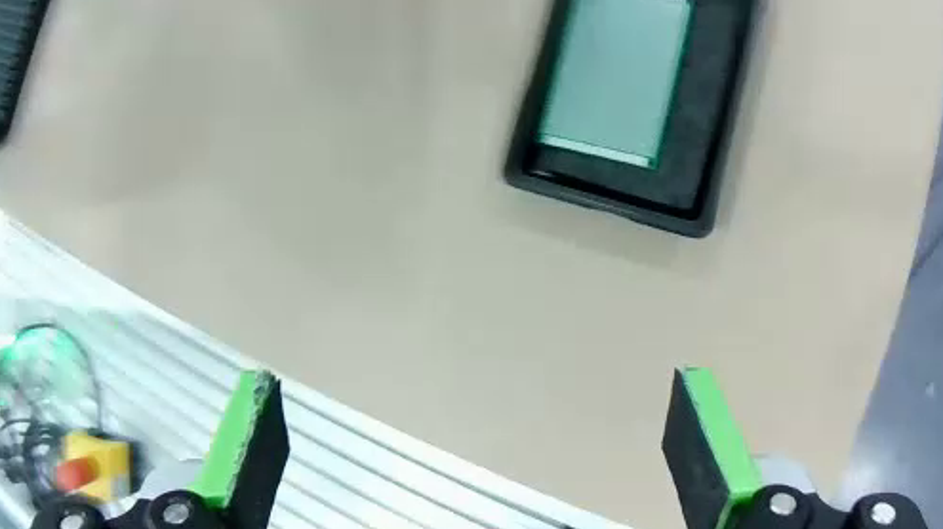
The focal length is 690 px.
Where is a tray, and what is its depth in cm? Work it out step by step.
Pixel: (724, 84)
Opposite edges: (541, 45), (736, 99)
Span in pixels = √((736 - 541)² + (99 - 45)²) = 202 px
True span ≈ 13.2 cm
Distance = focal length · true span / span in pixels = 690 · 13.2 / 202 = 45.1 cm
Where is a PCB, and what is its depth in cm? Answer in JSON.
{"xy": [616, 75], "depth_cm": 44.2}
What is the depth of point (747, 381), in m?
0.398
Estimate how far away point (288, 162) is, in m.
0.538
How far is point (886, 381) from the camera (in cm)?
101.0
